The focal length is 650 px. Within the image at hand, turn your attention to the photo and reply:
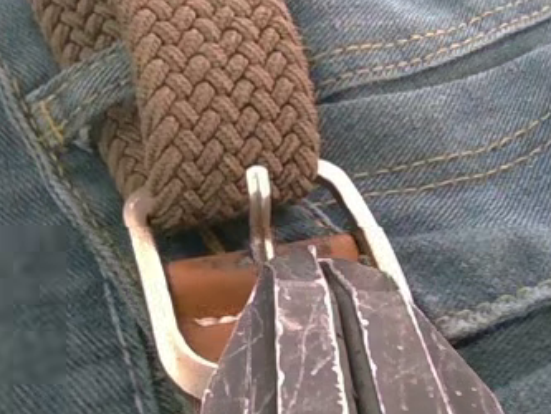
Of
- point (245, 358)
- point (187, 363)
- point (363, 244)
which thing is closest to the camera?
point (245, 358)

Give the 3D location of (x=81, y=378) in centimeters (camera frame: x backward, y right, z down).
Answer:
(-10.4, -3.1, 2.7)

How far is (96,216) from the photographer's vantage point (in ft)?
0.386

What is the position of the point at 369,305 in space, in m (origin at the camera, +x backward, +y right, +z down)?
(-0.077, 0.011, 0.012)

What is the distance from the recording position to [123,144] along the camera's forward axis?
0.119 metres

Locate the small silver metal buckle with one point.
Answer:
(260, 202)

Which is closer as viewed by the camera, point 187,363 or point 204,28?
point 187,363

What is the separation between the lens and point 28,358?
10.5 centimetres

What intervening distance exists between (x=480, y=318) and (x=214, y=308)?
0.046 metres

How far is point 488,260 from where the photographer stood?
0.384 ft

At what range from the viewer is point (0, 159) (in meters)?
0.126

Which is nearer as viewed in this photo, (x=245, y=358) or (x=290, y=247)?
(x=245, y=358)

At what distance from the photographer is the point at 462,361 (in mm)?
70

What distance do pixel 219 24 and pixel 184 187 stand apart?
0.101 ft

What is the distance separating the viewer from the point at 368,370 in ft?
0.222

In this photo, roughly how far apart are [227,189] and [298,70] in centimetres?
2.5

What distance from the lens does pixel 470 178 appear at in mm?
132
